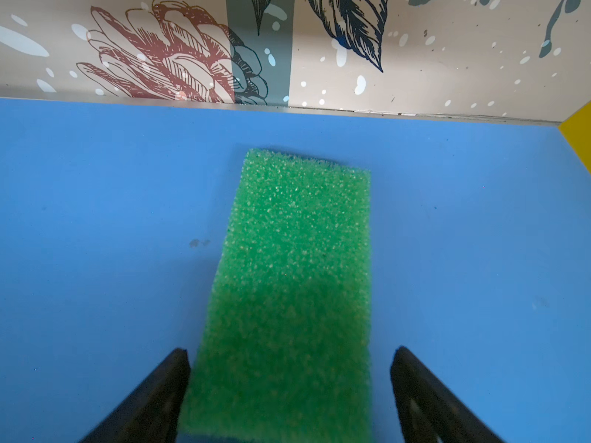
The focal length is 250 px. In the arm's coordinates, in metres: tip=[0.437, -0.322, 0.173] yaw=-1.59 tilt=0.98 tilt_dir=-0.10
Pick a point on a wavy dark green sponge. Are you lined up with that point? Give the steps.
Wavy dark green sponge: pixel (280, 382)
Spot straight below the gripper: (286, 360)
Offset right in the image ≈ -0.002 m
Offset up in the image ≈ -0.006 m
Image right, in the arm's axes = (cos(yaw), sin(yaw)) = (cos(-1.59), sin(-1.59)) = (-0.019, -1.000)
Image up, in the arm's axes = (-sin(yaw), cos(yaw)) = (1.000, -0.019)
Move = offset right × image right + offset up × image up = -0.002 × (-0.019, -1.000) + (-0.006) × (1.000, -0.019) = (-0.006, 0.002) m
Goal = tip + move = (0.437, -0.322) + (-0.006, 0.002) = (0.431, -0.320) m
Distance to move = √((-0.006)² + 0.002²) = 0.006 m
Lined up (within 0.02 m)? 0.006 < 0.02, so yes
